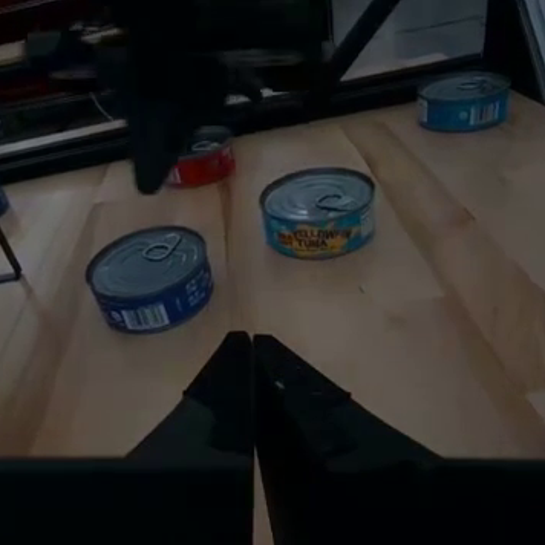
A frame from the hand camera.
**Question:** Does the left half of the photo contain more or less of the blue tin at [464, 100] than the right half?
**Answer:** less

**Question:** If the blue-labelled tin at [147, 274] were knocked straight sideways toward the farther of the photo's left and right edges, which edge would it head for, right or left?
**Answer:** right

